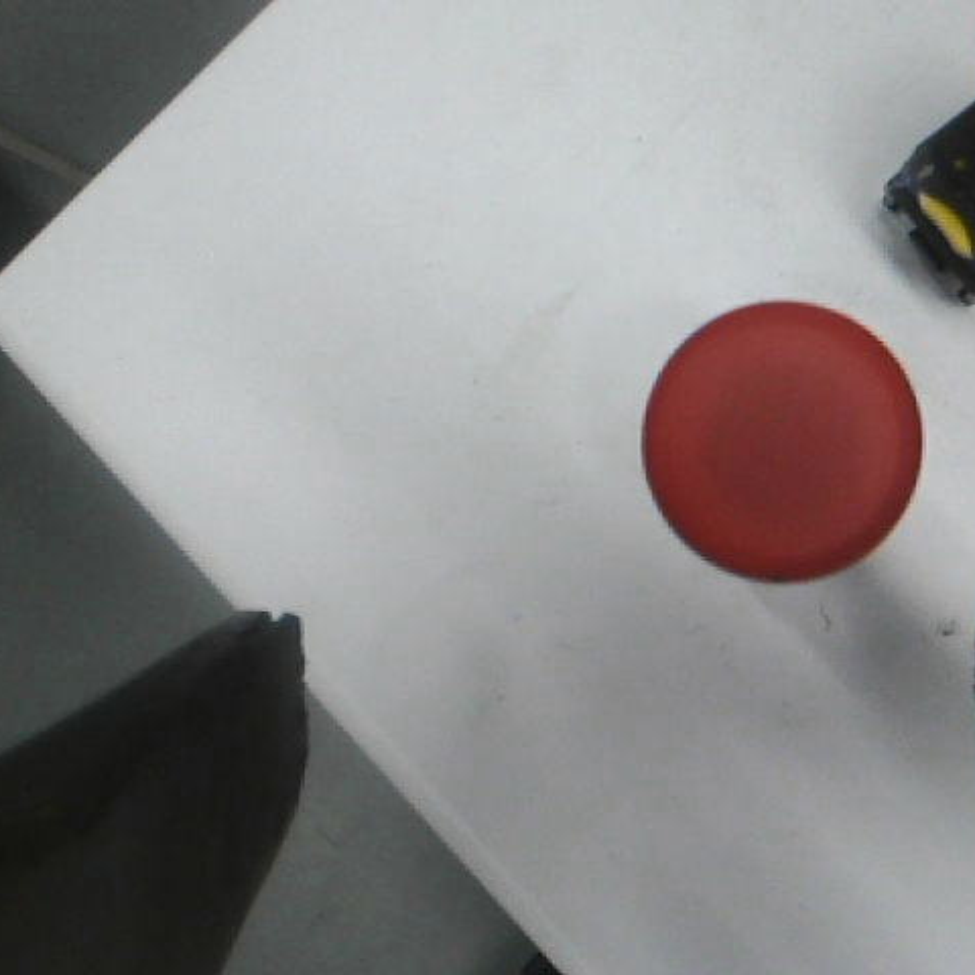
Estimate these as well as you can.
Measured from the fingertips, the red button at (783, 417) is 5 cm away.
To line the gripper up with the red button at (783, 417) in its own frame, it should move 2 cm right and 3 cm up.
